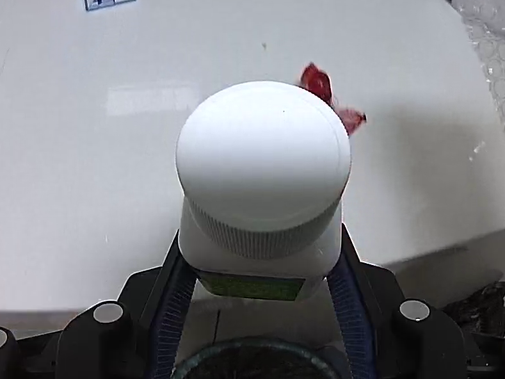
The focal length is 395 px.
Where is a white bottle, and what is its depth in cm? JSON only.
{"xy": [262, 173], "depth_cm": 7.1}
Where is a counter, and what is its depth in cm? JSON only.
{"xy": [6, 142], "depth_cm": 29.7}
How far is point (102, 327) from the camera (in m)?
0.068
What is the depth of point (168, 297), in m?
0.082
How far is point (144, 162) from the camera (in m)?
0.306
